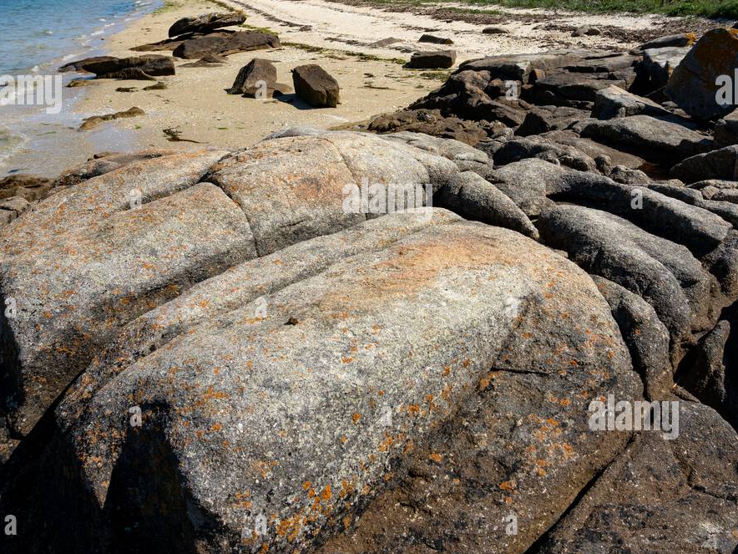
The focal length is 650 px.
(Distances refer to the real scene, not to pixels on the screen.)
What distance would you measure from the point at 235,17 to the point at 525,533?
3572 centimetres

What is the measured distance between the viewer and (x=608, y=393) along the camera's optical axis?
14.7 feet

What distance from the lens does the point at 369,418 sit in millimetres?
3725

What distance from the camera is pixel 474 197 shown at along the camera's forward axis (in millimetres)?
6510

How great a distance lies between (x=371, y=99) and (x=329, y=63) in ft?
22.7

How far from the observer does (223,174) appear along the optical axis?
6.03 m

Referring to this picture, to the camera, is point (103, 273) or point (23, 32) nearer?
point (103, 273)

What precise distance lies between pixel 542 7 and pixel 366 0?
2482 centimetres

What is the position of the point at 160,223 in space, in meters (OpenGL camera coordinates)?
(-1.72, 0.45, -5.39)

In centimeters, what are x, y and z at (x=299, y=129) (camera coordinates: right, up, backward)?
(-92, 196, -851)

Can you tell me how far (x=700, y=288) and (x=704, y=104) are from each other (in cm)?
788

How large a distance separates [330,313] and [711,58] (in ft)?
36.3

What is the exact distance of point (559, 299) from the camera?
4.75 meters

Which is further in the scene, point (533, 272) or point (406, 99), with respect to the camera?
point (406, 99)

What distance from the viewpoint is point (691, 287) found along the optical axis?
5.59 meters

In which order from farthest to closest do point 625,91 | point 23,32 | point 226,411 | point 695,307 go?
point 23,32
point 625,91
point 695,307
point 226,411

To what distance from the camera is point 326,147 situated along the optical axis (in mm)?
6538

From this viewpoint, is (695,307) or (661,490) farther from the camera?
(695,307)

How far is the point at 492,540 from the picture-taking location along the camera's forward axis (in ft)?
12.3

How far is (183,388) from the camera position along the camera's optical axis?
3.65 meters

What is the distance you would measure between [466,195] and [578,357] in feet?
8.31

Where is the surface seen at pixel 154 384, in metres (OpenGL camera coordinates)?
(-1.22, -0.61, -3.76)

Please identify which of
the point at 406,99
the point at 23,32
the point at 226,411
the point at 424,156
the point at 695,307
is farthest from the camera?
the point at 23,32
